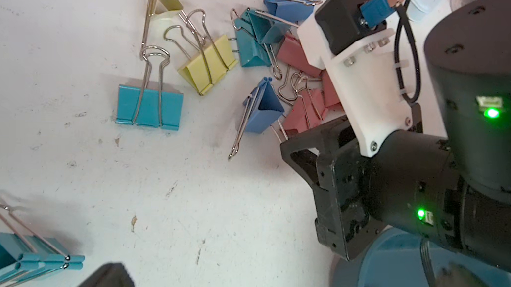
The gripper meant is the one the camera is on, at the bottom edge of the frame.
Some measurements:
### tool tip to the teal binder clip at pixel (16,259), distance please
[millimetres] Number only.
179

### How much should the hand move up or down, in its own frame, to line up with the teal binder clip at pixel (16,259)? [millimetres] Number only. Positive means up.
-74

